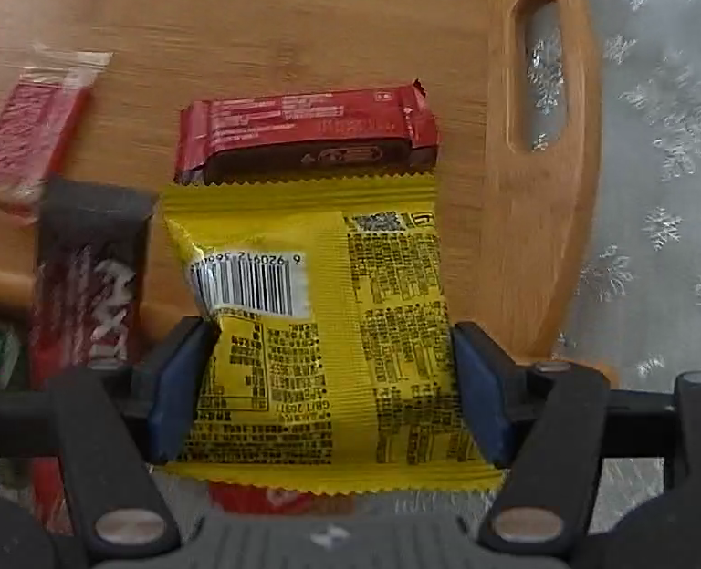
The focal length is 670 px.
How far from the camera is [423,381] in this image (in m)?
0.136

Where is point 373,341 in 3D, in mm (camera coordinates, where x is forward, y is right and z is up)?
(141, 5, -12)

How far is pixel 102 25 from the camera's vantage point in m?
0.268

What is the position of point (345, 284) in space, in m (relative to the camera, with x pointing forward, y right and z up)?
(0.148, -0.001, 0.000)

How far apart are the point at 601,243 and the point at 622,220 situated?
1.4 centimetres

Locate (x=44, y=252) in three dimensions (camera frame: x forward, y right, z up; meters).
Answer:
(0.186, -0.089, 0.007)

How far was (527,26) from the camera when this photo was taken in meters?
0.264

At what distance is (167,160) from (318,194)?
102 millimetres

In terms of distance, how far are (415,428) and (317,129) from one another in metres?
0.125

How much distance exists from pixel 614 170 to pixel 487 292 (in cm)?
7.8

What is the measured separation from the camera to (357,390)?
0.135 m

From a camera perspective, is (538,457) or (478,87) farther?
(478,87)

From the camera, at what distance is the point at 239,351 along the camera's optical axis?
0.136 meters

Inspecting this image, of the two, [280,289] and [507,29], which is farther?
[507,29]

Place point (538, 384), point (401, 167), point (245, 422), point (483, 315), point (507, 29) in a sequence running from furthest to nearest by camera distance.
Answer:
point (507, 29) → point (401, 167) → point (483, 315) → point (245, 422) → point (538, 384)

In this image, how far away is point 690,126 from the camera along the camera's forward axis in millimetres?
256

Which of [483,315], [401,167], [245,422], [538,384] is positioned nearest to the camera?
[538,384]

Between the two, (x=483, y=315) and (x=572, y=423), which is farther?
(x=483, y=315)

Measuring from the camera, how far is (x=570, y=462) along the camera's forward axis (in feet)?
0.240

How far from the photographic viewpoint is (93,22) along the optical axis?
0.881 ft

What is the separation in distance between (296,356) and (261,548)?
0.079 metres

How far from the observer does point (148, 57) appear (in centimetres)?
26.0

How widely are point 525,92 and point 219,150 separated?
0.118 meters
